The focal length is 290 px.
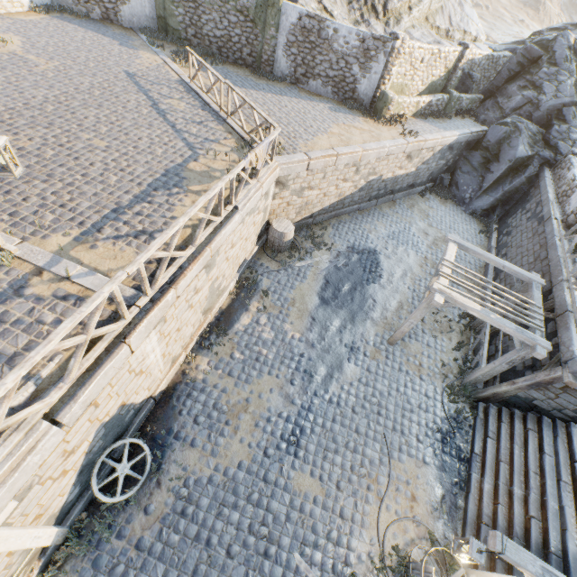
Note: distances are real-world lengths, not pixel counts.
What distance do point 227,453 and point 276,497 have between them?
1.54 metres

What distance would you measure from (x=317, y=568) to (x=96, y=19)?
1012 inches

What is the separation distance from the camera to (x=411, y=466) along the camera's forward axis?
25.9 feet

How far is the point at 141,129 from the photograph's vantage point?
9.72 m

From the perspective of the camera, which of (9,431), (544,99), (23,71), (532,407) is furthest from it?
(544,99)

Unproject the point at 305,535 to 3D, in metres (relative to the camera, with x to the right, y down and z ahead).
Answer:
(0.38, 5.61, 6.54)

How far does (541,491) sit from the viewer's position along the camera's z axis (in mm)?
7246

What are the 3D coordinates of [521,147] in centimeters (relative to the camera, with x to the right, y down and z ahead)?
(1267, -767, 1568)

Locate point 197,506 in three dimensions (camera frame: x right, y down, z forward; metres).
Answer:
(-2.04, 4.90, 6.49)

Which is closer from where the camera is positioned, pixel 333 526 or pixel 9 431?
pixel 9 431

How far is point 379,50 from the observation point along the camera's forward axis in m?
13.5

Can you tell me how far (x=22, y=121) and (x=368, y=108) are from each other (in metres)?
14.5

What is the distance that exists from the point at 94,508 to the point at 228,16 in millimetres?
20282

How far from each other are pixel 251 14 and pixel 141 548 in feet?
67.5

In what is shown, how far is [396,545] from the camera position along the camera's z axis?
21.9ft

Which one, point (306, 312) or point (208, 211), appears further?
point (306, 312)

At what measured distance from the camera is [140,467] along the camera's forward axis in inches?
264

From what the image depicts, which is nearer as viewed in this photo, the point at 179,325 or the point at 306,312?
the point at 179,325

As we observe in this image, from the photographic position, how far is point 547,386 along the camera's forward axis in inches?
306

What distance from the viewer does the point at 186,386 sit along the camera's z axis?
803 cm

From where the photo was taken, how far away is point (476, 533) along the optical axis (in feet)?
23.2

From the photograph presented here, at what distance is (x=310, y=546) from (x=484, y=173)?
19795 mm

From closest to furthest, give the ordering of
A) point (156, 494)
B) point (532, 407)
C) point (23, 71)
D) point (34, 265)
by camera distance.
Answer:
point (34, 265), point (156, 494), point (532, 407), point (23, 71)
